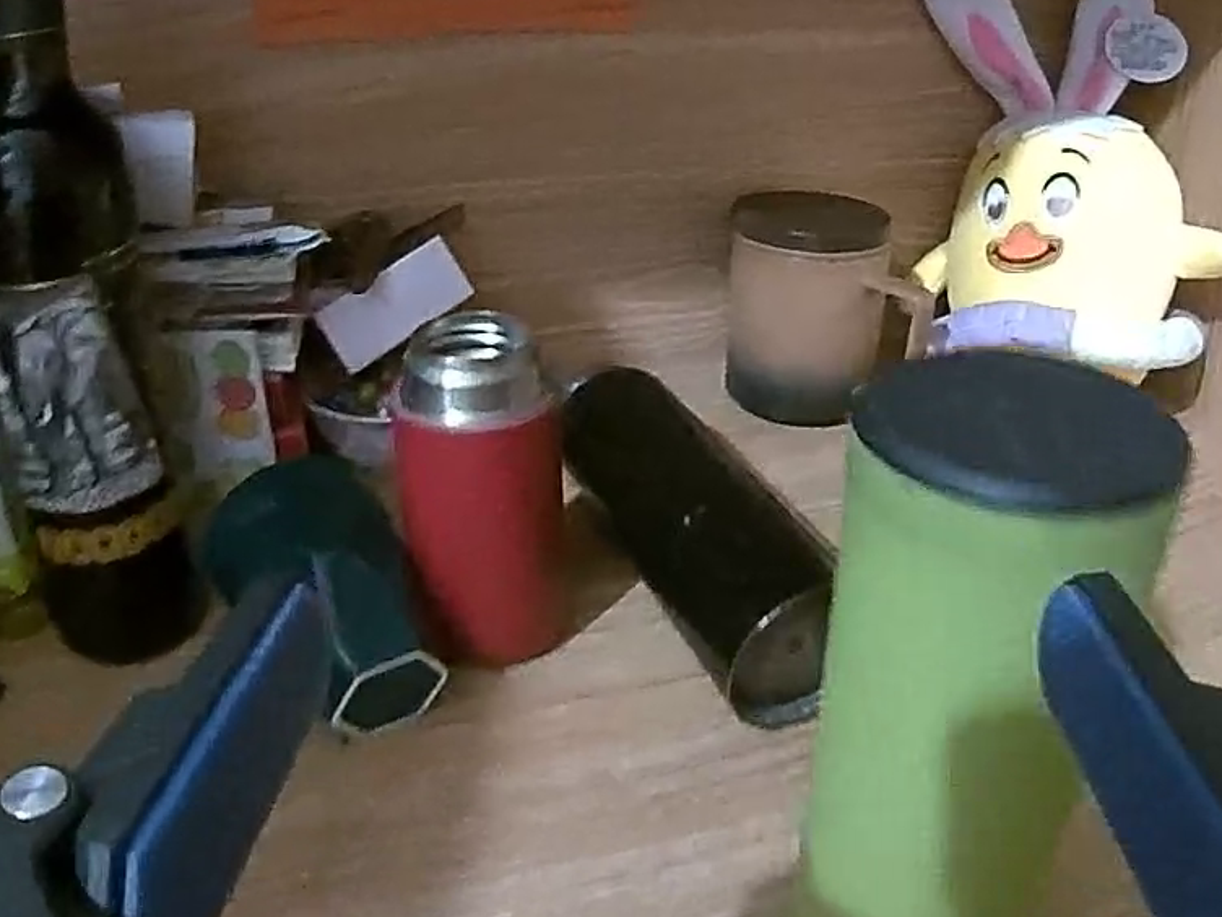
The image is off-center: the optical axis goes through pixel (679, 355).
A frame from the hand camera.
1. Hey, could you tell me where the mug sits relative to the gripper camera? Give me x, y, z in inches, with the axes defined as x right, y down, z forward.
2.7, -0.4, 20.8
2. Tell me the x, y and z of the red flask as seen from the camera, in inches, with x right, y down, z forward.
-2.7, 2.6, 13.2
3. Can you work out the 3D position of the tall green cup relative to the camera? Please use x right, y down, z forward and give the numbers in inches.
1.9, 2.7, 6.6
